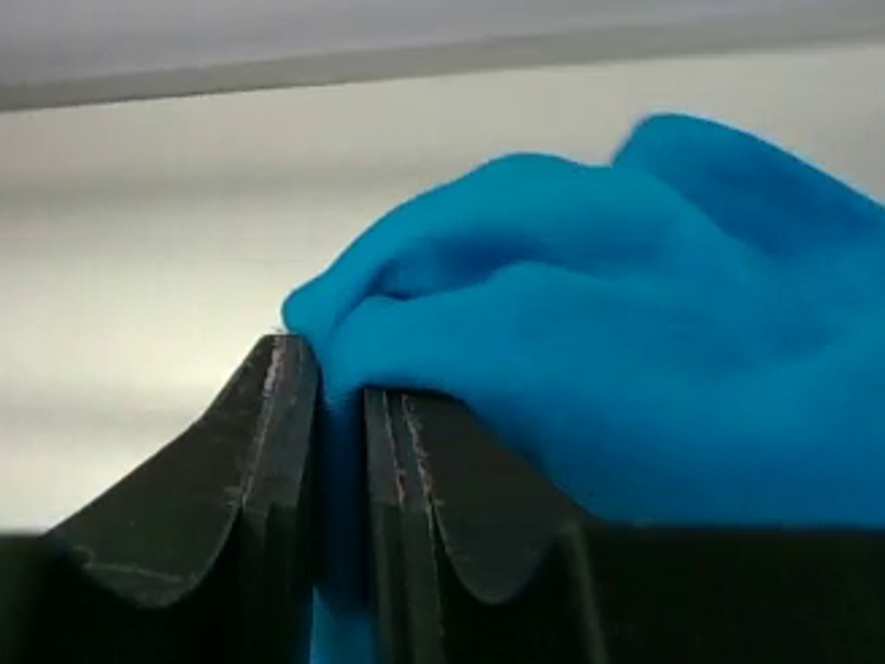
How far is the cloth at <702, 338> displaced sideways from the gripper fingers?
47 millimeters right
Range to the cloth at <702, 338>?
roughly 139 millimeters
